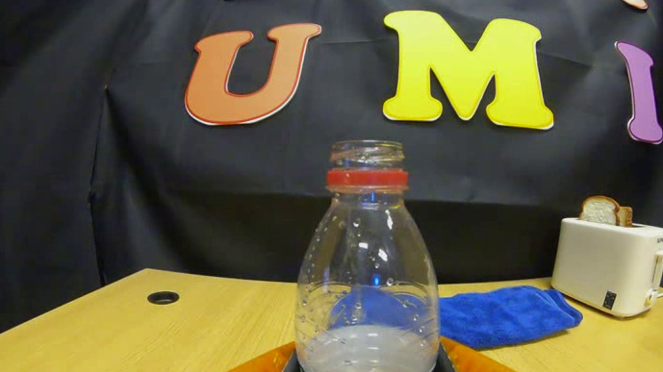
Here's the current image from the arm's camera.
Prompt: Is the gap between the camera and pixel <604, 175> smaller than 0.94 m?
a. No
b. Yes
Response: b

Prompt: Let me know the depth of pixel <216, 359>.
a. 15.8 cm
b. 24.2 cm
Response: b

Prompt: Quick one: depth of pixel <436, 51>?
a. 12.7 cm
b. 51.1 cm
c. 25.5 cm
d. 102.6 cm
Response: b

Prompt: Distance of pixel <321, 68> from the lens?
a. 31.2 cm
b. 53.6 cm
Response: b

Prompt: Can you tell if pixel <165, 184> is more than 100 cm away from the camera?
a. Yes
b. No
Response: b

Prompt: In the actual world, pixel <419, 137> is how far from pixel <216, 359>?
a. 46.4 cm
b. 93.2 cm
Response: a

